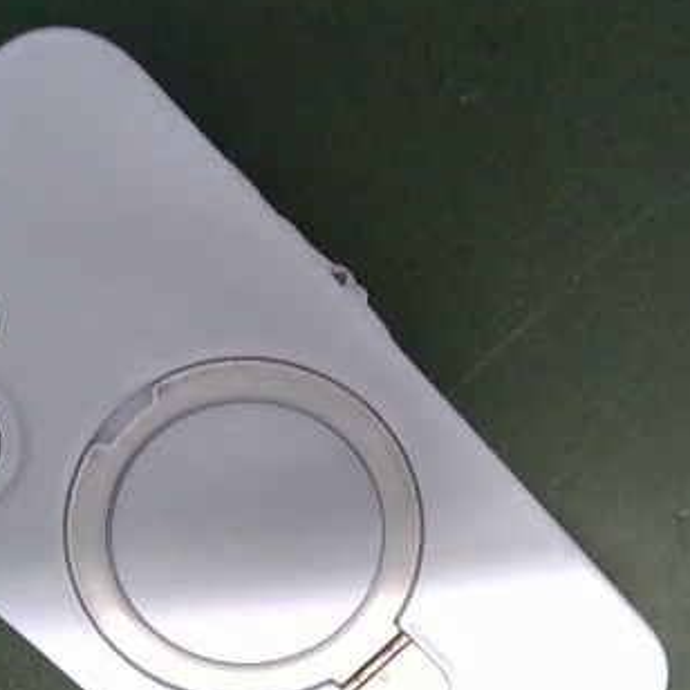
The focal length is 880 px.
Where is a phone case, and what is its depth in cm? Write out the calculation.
Pixel: (238, 520)
Edges: (50, 657), (380, 324)
Span in the image = √((380 − 50)² + (657 − 324)²) = 469 px
Physical span ≈ 7.5 cm
Depth = focal length × physical span / span in the image = 880 × 7.5 / 469 = 14.1 cm
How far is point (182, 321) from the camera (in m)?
0.133
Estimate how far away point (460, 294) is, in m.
0.149
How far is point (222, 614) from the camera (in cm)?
14.3
